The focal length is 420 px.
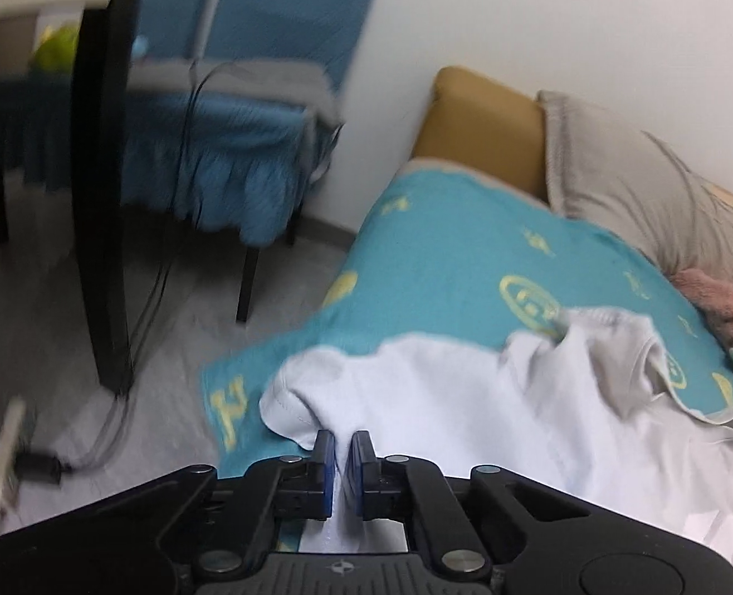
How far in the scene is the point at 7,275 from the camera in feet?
2.135

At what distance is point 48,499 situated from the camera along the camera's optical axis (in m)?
0.384

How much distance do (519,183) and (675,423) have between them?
573 millimetres

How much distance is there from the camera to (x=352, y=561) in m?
0.056

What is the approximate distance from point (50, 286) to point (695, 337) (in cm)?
120.2

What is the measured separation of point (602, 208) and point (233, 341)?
71.5 cm

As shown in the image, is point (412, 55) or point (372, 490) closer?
point (372, 490)

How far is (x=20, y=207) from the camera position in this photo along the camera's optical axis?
0.835 m

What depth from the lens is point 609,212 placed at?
643mm

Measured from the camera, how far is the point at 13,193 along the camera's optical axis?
83.6 centimetres

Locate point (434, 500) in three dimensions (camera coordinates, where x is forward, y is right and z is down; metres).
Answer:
(0.079, 0.015, 0.042)

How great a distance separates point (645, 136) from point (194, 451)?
1.025 m

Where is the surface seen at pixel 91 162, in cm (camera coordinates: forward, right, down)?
(33.4, -27.3, -14.5)

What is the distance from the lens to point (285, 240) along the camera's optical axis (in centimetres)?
103.2

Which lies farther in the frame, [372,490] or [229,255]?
[229,255]

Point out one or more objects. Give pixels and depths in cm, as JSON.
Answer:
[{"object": "sleeve", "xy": [306, 398], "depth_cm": 17.5}]

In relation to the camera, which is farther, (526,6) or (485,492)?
(526,6)

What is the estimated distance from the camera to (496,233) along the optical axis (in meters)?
0.481
